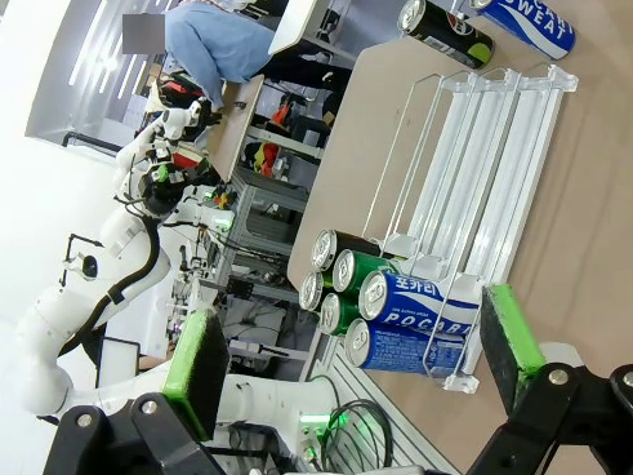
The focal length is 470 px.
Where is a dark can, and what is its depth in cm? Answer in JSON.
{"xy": [423, 20], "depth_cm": 59.7}
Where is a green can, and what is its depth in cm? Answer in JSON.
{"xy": [339, 313], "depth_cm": 52.6}
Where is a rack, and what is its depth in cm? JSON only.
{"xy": [468, 181], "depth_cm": 61.5}
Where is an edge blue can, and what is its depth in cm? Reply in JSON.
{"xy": [503, 0], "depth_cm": 48.7}
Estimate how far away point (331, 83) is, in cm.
270.1
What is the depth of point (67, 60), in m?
3.229
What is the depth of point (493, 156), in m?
0.585
